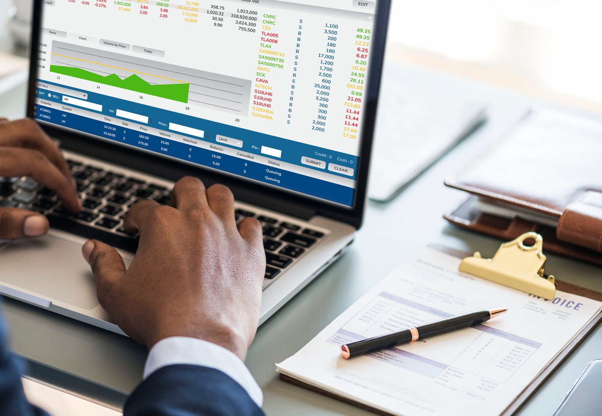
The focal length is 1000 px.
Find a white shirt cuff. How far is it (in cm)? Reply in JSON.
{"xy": [202, 358], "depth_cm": 65.9}
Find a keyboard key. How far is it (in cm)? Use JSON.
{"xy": [93, 232], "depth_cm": 85.2}
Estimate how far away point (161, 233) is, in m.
0.757
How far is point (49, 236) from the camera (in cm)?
85.2
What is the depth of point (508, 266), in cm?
82.6
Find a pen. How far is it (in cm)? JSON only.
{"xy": [419, 332], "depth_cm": 73.9}
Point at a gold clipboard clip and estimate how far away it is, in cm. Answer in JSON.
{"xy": [514, 266], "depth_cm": 82.4}
